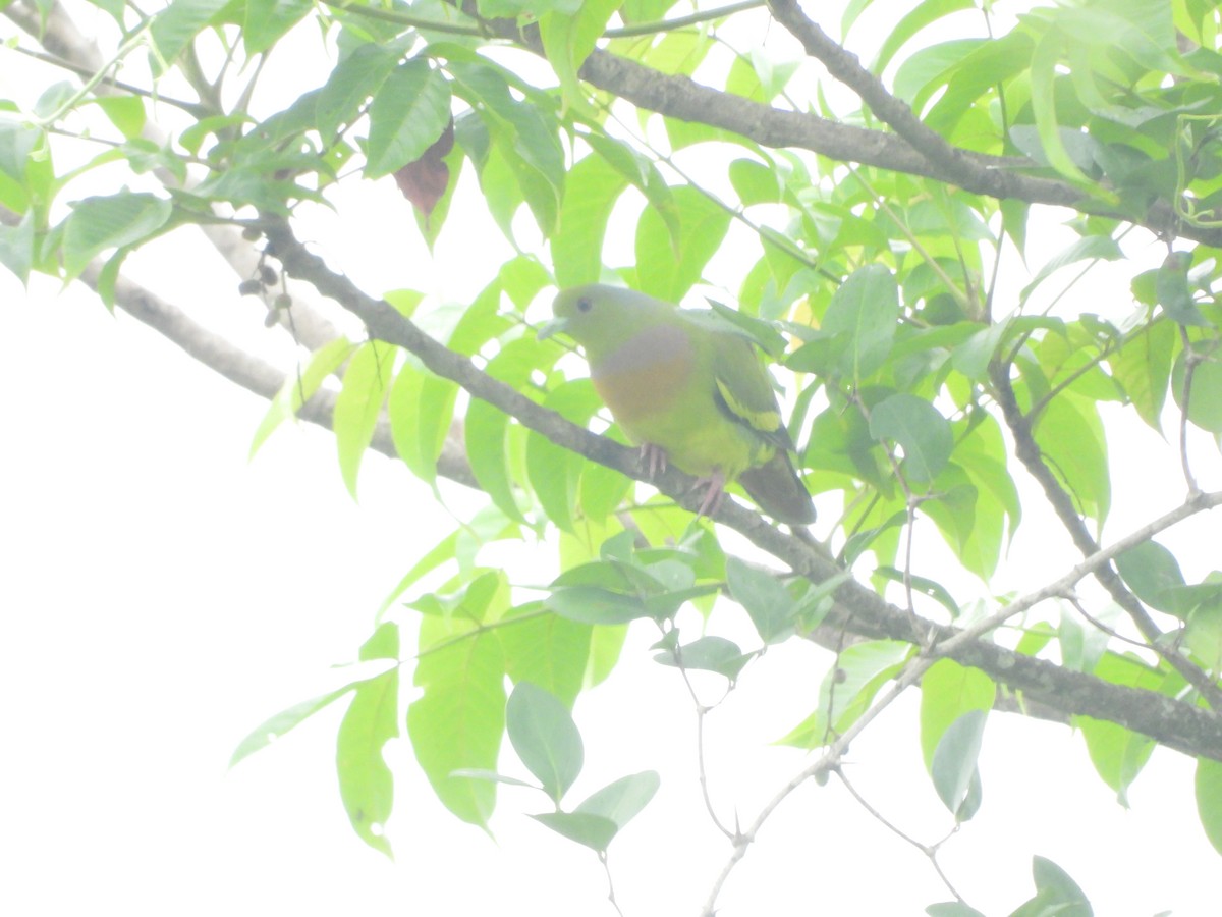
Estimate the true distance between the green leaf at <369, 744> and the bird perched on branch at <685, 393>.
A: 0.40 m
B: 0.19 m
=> A
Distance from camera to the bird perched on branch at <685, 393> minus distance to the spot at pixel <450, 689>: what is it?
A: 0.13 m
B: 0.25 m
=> B
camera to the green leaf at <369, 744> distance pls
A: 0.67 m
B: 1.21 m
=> B
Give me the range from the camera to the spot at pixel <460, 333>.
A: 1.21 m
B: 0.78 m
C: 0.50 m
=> A
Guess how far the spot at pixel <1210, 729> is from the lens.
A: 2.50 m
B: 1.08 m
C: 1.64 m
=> B
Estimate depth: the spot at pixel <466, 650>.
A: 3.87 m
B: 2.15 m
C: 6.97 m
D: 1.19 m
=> D
